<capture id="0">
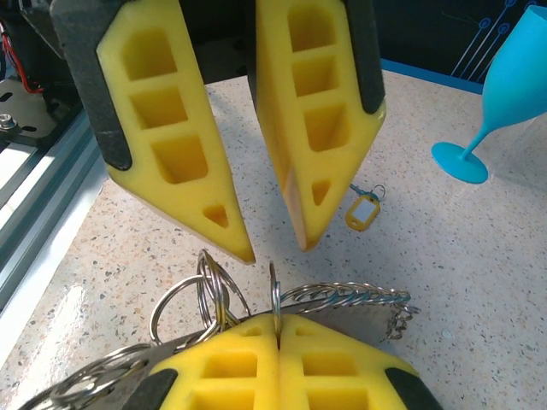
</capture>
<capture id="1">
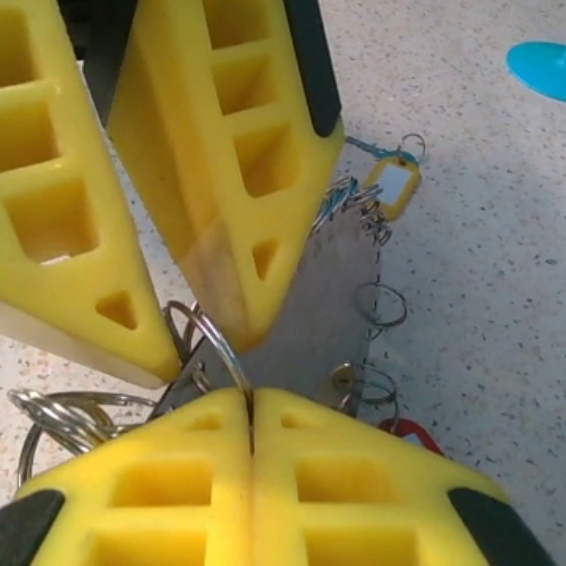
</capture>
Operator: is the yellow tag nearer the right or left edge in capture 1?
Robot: Right.
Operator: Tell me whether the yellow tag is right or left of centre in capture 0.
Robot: Right.
